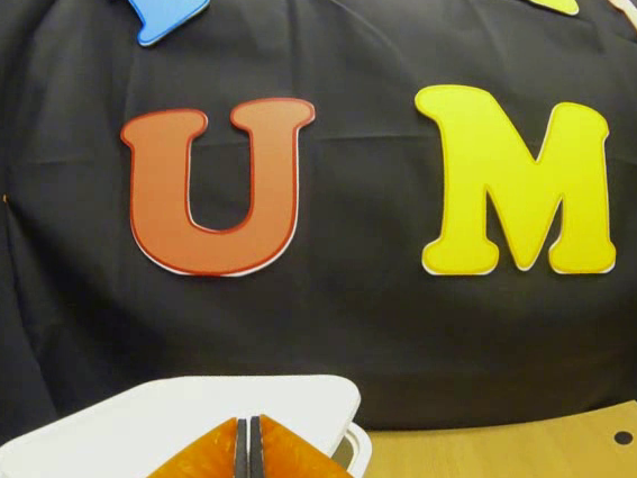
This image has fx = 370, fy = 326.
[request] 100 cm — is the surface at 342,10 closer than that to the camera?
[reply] yes
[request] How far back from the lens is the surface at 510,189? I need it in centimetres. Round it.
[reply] 47
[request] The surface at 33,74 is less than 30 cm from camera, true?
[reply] no
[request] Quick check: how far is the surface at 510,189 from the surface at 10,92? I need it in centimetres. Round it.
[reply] 95
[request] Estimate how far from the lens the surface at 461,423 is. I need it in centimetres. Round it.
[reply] 48
